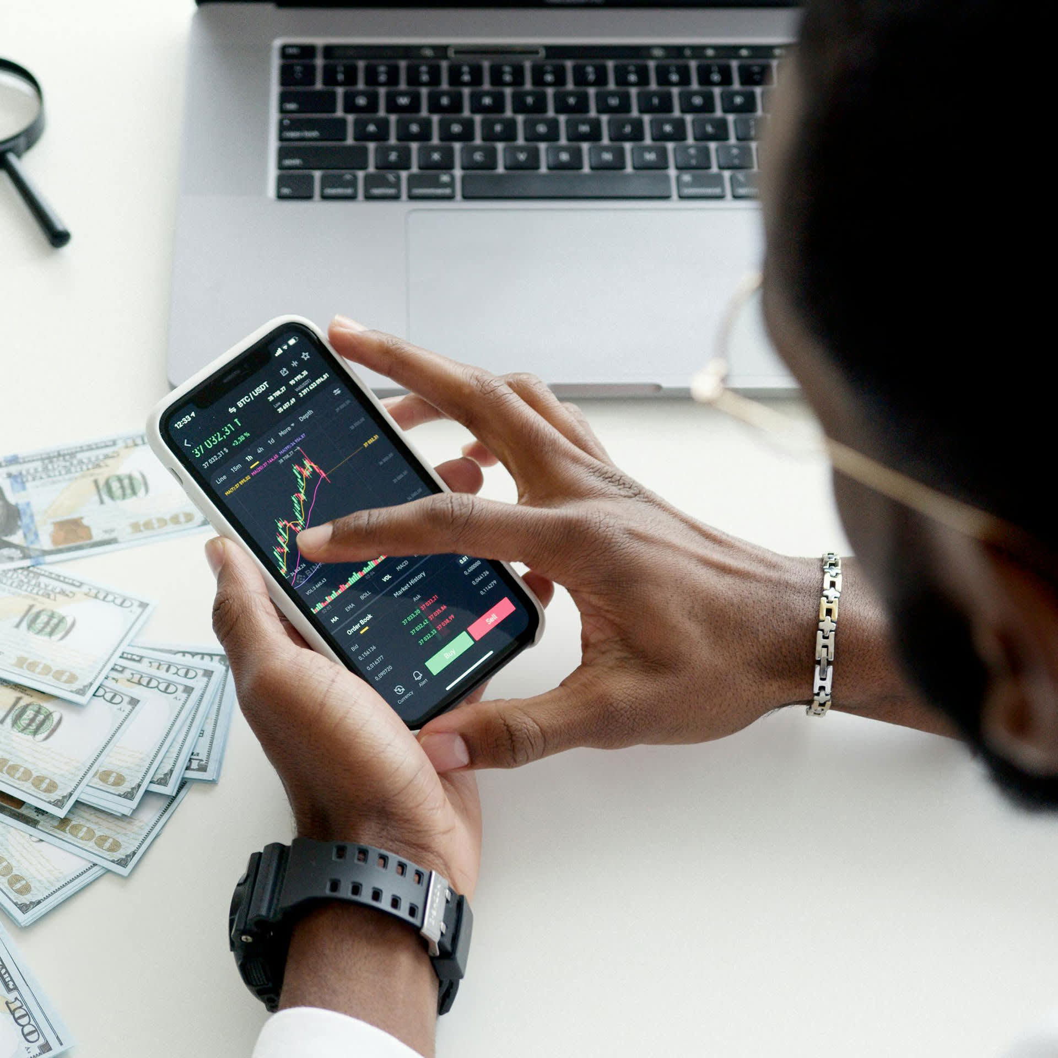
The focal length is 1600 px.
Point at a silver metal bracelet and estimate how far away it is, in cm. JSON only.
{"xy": [826, 636], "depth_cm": 58.6}
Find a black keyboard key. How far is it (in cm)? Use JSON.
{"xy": [566, 185], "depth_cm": 69.0}
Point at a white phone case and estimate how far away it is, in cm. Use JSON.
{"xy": [223, 522], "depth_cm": 57.7}
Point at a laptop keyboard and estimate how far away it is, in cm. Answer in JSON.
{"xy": [519, 123], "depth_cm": 70.0}
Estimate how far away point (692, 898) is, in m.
0.56
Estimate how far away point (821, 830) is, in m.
0.58
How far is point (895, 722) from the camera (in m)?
0.59
